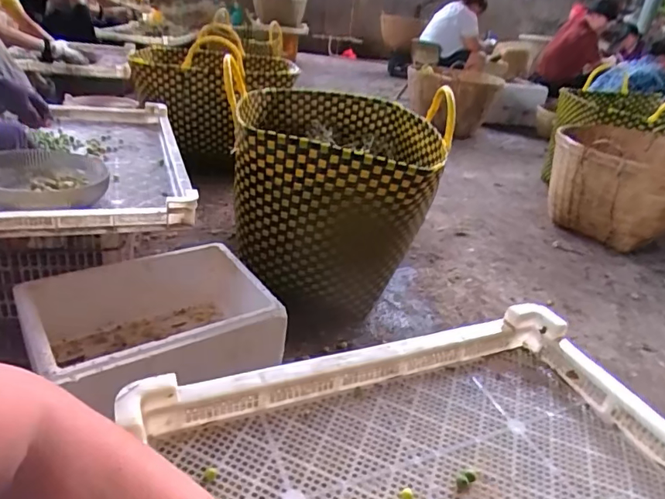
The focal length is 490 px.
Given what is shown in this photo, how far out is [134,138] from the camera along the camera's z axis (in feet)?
5.083

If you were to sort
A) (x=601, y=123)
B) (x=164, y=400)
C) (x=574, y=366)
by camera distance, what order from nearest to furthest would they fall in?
(x=164, y=400)
(x=574, y=366)
(x=601, y=123)

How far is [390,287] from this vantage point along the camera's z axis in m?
1.468

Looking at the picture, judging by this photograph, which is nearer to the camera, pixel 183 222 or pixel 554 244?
pixel 183 222

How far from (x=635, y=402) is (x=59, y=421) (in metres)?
0.644

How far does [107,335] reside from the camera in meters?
1.148

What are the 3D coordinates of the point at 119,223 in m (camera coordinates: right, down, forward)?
(-0.415, -0.051, 0.952)

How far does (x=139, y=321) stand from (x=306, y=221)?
1.532ft

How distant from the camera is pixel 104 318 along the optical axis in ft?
3.733

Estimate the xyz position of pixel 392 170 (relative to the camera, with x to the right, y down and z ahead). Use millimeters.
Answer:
(131, -174, 1077)

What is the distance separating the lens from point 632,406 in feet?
2.018

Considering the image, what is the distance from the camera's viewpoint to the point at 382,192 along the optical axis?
1.116 m

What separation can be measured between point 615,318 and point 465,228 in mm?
671

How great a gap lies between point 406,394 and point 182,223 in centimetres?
60.2

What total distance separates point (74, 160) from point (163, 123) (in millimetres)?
492

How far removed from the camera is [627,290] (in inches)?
65.09

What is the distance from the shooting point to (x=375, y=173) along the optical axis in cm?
108.5

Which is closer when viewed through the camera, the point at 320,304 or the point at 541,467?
the point at 541,467

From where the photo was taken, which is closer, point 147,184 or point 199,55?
point 147,184

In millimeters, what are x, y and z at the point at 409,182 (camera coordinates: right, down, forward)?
(171, -148, 1086)

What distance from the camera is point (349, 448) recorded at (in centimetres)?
54.4

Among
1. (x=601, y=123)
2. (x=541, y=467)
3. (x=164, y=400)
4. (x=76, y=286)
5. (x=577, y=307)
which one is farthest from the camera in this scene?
(x=601, y=123)

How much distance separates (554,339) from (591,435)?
0.145 meters
